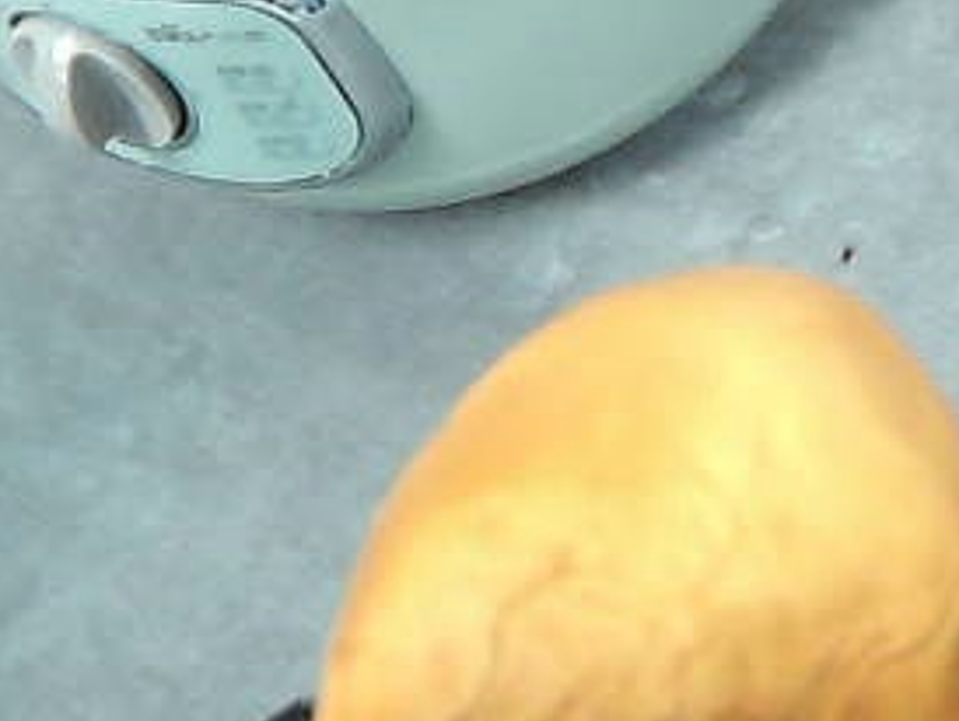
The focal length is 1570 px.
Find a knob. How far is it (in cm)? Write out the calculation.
Position in the image: (89, 82)
Edges: (8, 46), (180, 132)
Span in pixels = √((180 - 8)² + (132 - 46)²) = 192 px
Actual span ≈ 4.2 cm
Depth = focal length · actual span / span in pixels = 1570 · 4.2 / 192 = 34.3 cm
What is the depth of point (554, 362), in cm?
11.5
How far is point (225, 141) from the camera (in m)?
0.360
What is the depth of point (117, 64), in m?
0.337
